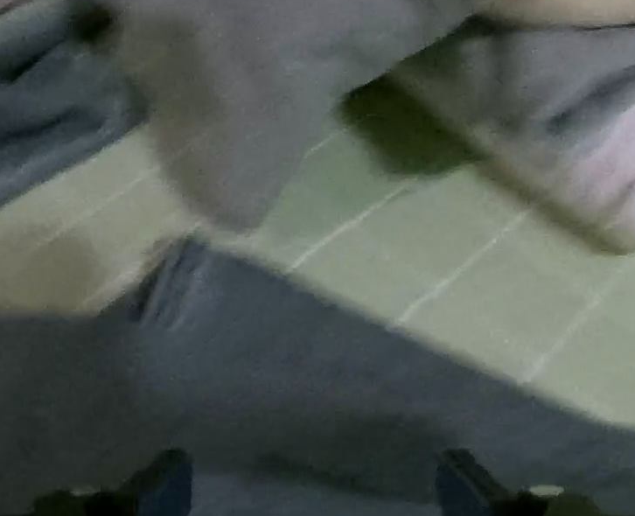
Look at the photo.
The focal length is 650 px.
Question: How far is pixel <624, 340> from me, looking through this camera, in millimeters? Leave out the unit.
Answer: 205

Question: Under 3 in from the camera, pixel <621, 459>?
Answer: No

